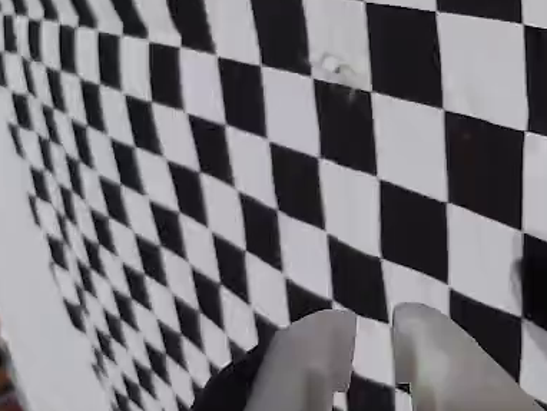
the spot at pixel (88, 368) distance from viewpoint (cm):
47.6
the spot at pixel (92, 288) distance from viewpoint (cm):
39.9
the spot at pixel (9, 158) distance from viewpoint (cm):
45.1
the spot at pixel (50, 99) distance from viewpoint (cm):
35.0
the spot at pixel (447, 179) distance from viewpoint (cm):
16.3
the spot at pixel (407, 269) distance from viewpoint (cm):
18.5
